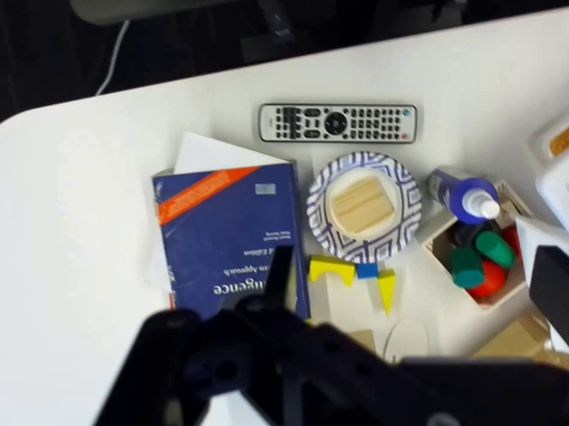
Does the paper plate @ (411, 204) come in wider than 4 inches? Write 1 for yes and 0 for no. 1
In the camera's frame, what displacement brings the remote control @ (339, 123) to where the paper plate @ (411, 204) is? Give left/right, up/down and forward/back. Right by 3.7 inches, down by 4.3 inches, back by 0.2 inches
